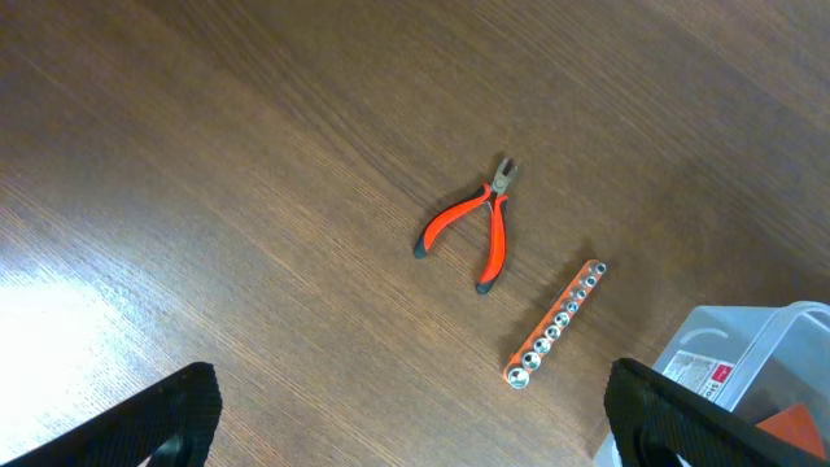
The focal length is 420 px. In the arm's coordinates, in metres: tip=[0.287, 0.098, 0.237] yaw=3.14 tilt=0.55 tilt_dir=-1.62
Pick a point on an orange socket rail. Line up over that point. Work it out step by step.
Orange socket rail: at (525, 361)
Where the gripper would land: (407, 306)
Gap right in the image ≈ 0.093 m
Gap up in the image ≈ -0.041 m
Image right, in the arm's axes = (cos(yaw), sin(yaw)) = (cos(3.14), sin(3.14)) = (-1.000, 0.002)
Image up, in the arm's axes = (-sin(yaw), cos(yaw)) = (-0.002, -1.000)
Move = gap right × image right + gap up × image up = 0.093 × (-1.000, 0.002) + (-0.041) × (-0.002, -1.000) = (-0.093, 0.041) m
Goal = tip + move = (0.287, 0.098) + (-0.093, 0.041) = (0.194, 0.139) m
Length of the move = √((-0.093)² + 0.041²) = 0.102 m
Already lined up (within 0.02 m)? 0.102 ≥ 0.02, so no
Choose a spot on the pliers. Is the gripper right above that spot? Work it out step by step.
Pliers: at (488, 195)
Where the gripper would land: (407, 306)
Gap right in the image ≈ 0.066 m
Gap up in the image ≈ 0.091 m
Image right, in the arm's axes = (cos(yaw), sin(yaw)) = (cos(3.14), sin(3.14)) = (-1.000, 0.002)
Image up, in the arm's axes = (-sin(yaw), cos(yaw)) = (-0.002, -1.000)
Move = gap right × image right + gap up × image up = 0.066 × (-1.000, 0.002) + 0.091 × (-0.002, -1.000) = (-0.066, -0.091) m
Goal = tip + move = (0.287, 0.098) + (-0.066, -0.091) = (0.221, 0.007) m
Length of the move = √((-0.066)² + (-0.091)²) = 0.112 m
Lined up (within 0.02 m)? 0.112 ≥ 0.02, so no
